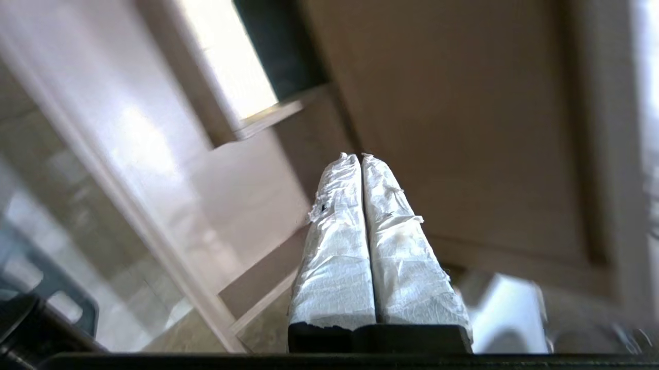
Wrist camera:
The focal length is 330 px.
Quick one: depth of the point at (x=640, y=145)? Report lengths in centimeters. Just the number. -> 30.4
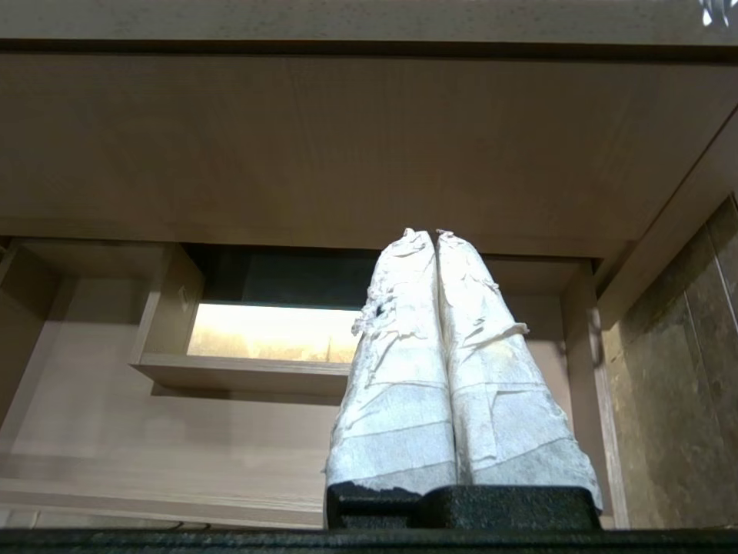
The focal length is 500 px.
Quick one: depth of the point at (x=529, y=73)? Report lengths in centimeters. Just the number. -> 42.0
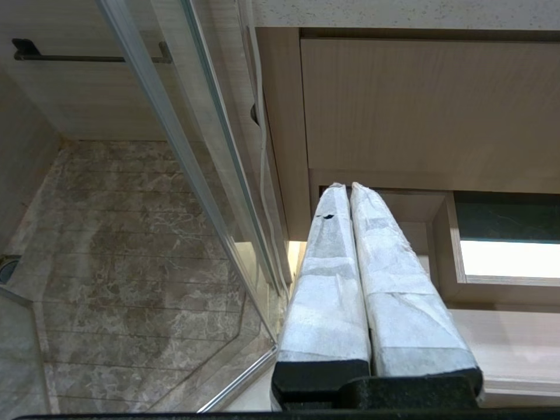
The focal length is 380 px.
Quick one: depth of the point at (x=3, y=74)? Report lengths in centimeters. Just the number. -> 117.2
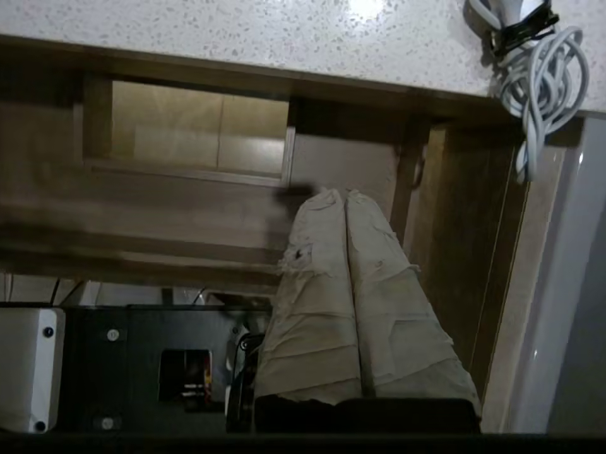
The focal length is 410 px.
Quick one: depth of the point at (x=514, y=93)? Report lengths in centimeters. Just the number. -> 36.5
